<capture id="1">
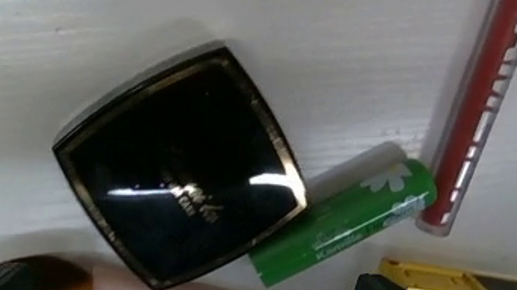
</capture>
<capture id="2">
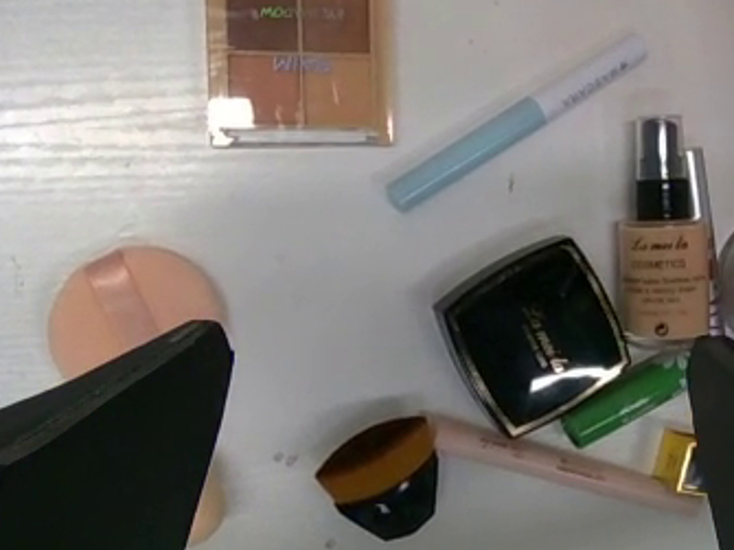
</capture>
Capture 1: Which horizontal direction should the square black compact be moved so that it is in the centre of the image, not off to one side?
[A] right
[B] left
[A]
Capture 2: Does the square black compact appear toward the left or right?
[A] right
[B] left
[A]
